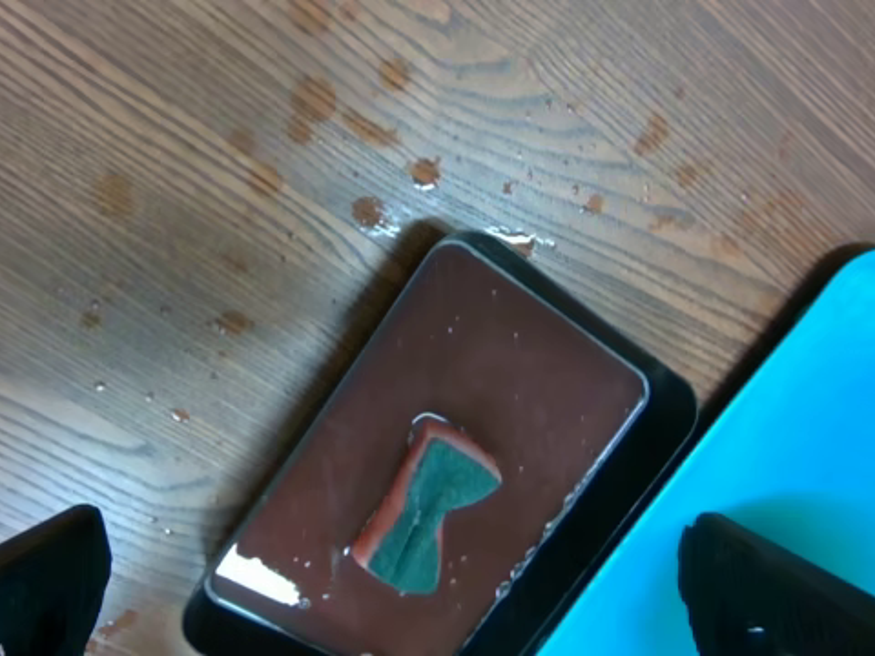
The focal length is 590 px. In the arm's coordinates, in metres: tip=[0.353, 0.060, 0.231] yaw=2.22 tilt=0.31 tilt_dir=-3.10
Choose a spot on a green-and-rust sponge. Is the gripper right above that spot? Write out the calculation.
Green-and-rust sponge: pixel (449, 476)
Spot straight below the gripper: (315, 304)
Gap right in the image: about 0.071 m
Gap up in the image: about -0.093 m
Image right, in the arm's axes = (cos(yaw), sin(yaw)) = (cos(2.22), sin(2.22)) = (-0.605, 0.797)
Image up, in the arm's axes = (-sin(yaw), cos(yaw)) = (-0.797, -0.605)
Move = gap right * image right + gap up * image up = 0.071 * (-0.605, 0.797) + (-0.093) * (-0.797, -0.605) = (0.031, 0.113) m
Goal = tip + move = (0.353, 0.060) + (0.031, 0.113) = (0.384, 0.173) m
Length of the move = sqrt(0.031^2 + 0.113^2) = 0.117 m
Lined up (within 0.02 m)? 0.117 >= 0.02, so no
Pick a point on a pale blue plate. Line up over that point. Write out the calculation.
Pale blue plate: pixel (833, 461)
Spot straight below the gripper: (315, 304)
Gap right in the image: about 0.353 m
Gap up in the image: about -0.114 m
Image right, in the arm's axes = (cos(yaw), sin(yaw)) = (cos(2.22), sin(2.22)) = (-0.605, 0.797)
Image up, in the arm's axes = (-sin(yaw), cos(yaw)) = (-0.797, -0.605)
Move = gap right * image right + gap up * image up = 0.353 * (-0.605, 0.797) + (-0.114) * (-0.797, -0.605) = (-0.123, 0.350) m
Goal = tip + move = (0.353, 0.060) + (-0.123, 0.350) = (0.230, 0.410) m
Length of the move = sqrt((-0.123)^2 + 0.350^2) = 0.371 m
Lined up to begin with (within 0.02 m)? 0.371 >= 0.02, so no
